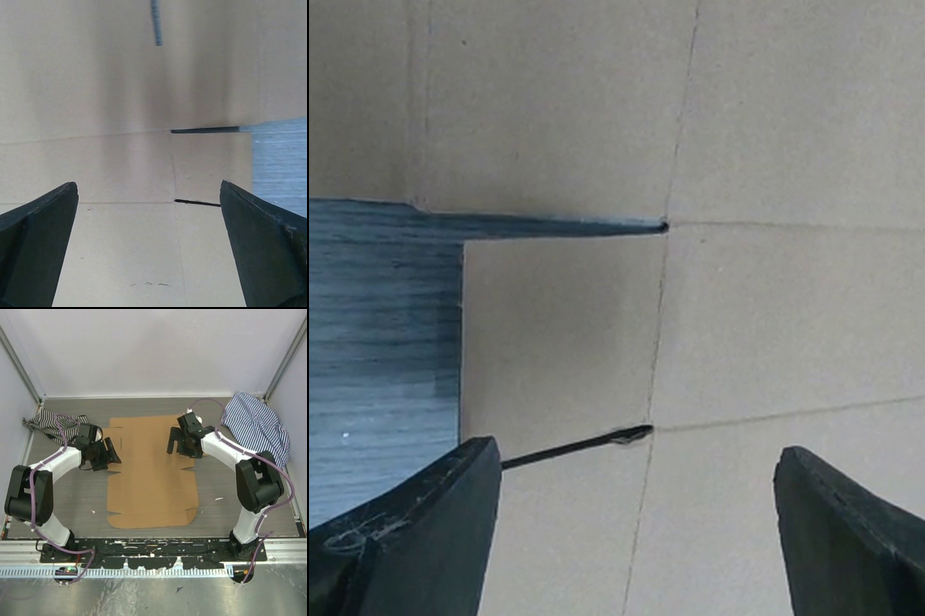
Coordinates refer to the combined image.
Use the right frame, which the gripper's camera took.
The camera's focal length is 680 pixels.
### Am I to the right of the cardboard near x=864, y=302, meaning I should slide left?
no

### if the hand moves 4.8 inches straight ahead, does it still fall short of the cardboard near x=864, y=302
no

